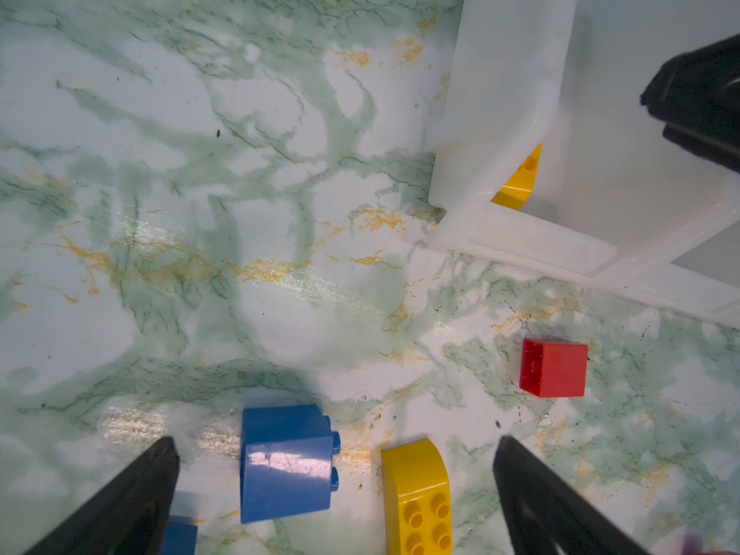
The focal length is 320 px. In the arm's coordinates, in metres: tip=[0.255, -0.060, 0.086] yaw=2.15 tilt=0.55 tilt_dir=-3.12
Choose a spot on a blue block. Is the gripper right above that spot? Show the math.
Blue block: pixel (177, 550)
Spot straight below the gripper: (282, 371)
Offset right in the picture ≈ -0.049 m
Offset up in the picture ≈ -0.064 m
Picture right, in the arm's axes = (cos(yaw), sin(yaw)) = (cos(2.15), sin(2.15)) = (-0.547, 0.837)
Picture up, in the arm's axes = (-sin(yaw), cos(yaw)) = (-0.837, -0.547)
Move = offset right · picture right + offset up · picture up = -0.049 · (-0.547, 0.837) + (-0.064) · (-0.837, -0.547) = (0.080, -0.006) m
New position = tip + move = (0.255, -0.060) + (0.080, -0.006) = (0.335, -0.066) m
Distance to move = √(0.080² + (-0.006)²) = 0.080 m
Lined up (within 0.02 m)? 0.080 ≥ 0.02, so no
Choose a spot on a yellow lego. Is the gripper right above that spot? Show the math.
Yellow lego: pixel (417, 494)
Spot straight below the gripper: (282, 371)
Offset right in the picture ≈ 0.070 m
Offset up in the picture ≈ -0.063 m
Picture right, in the arm's axes = (cos(yaw), sin(yaw)) = (cos(2.15), sin(2.15)) = (-0.547, 0.837)
Picture up, in the arm's axes = (-sin(yaw), cos(yaw)) = (-0.837, -0.547)
Move = offset right · picture right + offset up · picture up = 0.070 · (-0.547, 0.837) + (-0.063) · (-0.837, -0.547) = (0.014, 0.093) m
New position = tip + move = (0.255, -0.060) + (0.014, 0.093) = (0.269, 0.033) m
Distance to move = √(0.014² + 0.093²) = 0.094 m
Lined up (within 0.02 m)? 0.094 ≥ 0.02, so no
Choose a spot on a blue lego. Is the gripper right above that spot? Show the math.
Blue lego: pixel (289, 478)
Spot straight below the gripper: (282, 371)
Offset right in the picture ≈ -0.002 m
Offset up in the picture ≈ -0.034 m
Picture right, in the arm's axes = (cos(yaw), sin(yaw)) = (cos(2.15), sin(2.15)) = (-0.547, 0.837)
Picture up, in the arm's axes = (-sin(yaw), cos(yaw)) = (-0.837, -0.547)
Move = offset right · picture right + offset up · picture up = -0.002 · (-0.547, 0.837) + (-0.034) · (-0.837, -0.547) = (0.030, 0.017) m
New position = tip + move = (0.255, -0.060) + (0.030, 0.017) = (0.285, -0.043) m
Distance to move = √(0.030² + 0.017²) = 0.034 m
Lined up (within 0.02 m)? 0.034 ≥ 0.02, so no
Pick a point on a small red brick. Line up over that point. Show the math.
Small red brick: pixel (552, 376)
Spot straight below the gripper: (282, 371)
Offset right in the picture ≈ 0.168 m
Offset up in the picture ≈ -0.014 m
Picture right, in the arm's axes = (cos(yaw), sin(yaw)) = (cos(2.15), sin(2.15)) = (-0.547, 0.837)
Picture up, in the arm's axes = (-sin(yaw), cos(yaw)) = (-0.837, -0.547)
Move = offset right · picture right + offset up · picture up = 0.168 · (-0.547, 0.837) + (-0.014) · (-0.837, -0.547) = (-0.080, 0.148) m
New position = tip + move = (0.255, -0.060) + (-0.080, 0.148) = (0.175, 0.088) m
Distance to move = √((-0.080)² + 0.148²) = 0.168 m
Lined up before moving (within 0.02 m)? 0.168 ≥ 0.02, so no
